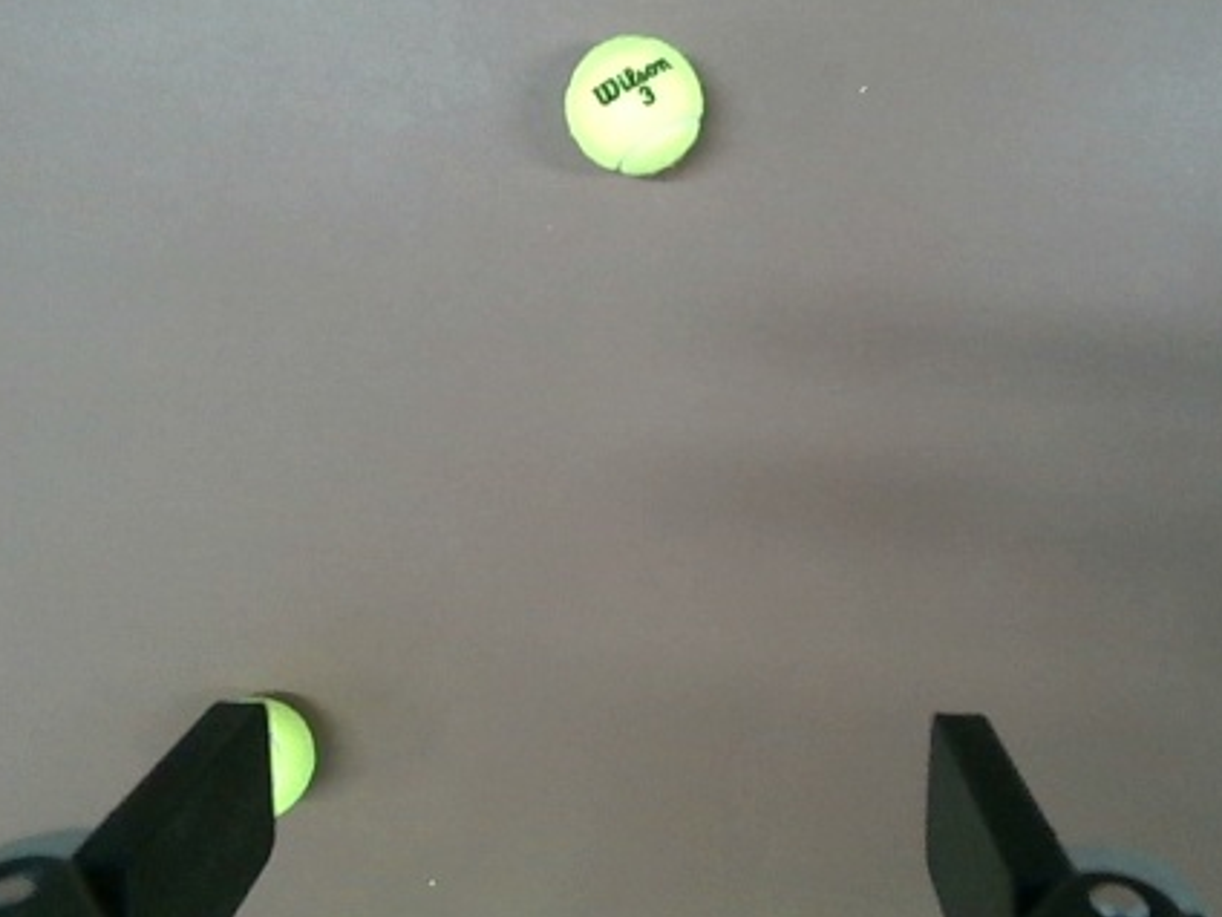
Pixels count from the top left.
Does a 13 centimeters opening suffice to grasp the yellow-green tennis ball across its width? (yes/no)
Yes
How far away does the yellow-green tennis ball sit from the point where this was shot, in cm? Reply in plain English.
54.1 centimeters from the camera.
